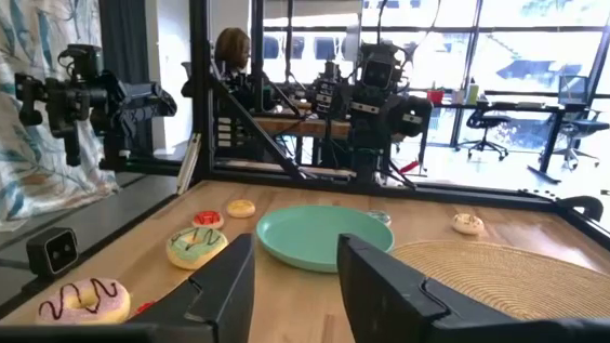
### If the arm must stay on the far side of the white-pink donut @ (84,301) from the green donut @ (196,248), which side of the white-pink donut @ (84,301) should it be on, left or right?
Left.

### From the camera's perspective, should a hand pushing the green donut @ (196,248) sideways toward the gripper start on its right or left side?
Left.

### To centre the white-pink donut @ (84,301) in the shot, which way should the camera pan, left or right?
Left.

